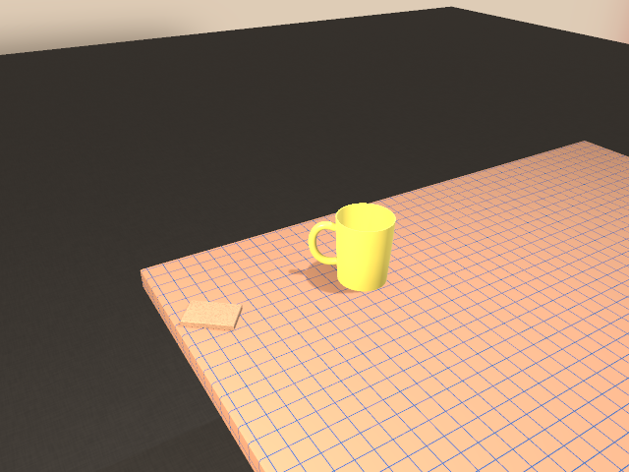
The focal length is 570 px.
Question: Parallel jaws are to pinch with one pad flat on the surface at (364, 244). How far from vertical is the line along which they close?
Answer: Roughly 88 degrees

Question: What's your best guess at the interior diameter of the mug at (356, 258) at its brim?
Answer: Roughly 6.9 centimetres

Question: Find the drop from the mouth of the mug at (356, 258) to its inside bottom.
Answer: Roughly 8.4 centimetres

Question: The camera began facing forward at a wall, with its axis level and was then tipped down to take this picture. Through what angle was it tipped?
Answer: Roughly 31 degrees

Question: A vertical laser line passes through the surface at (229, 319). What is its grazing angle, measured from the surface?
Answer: Roughly 89 degrees

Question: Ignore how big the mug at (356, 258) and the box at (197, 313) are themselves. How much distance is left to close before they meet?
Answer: Roughly 11.1 centimetres

